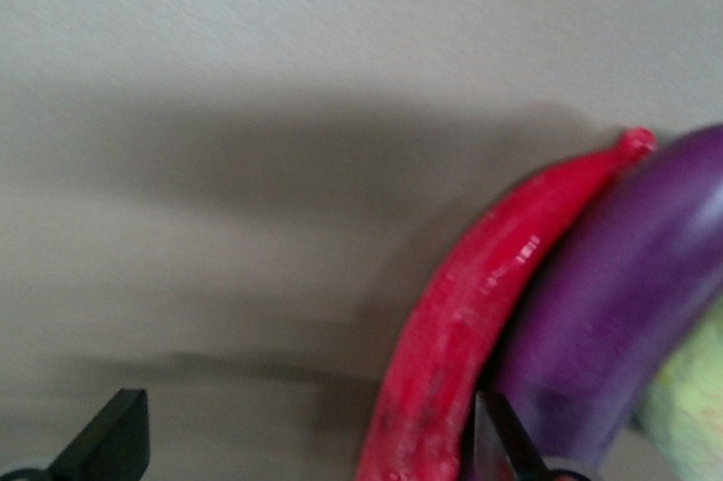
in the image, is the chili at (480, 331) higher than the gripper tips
Yes
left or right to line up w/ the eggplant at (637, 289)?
Right
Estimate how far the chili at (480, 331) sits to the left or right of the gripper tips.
Right 4.7 cm
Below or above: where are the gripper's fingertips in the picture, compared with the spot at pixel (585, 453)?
Above
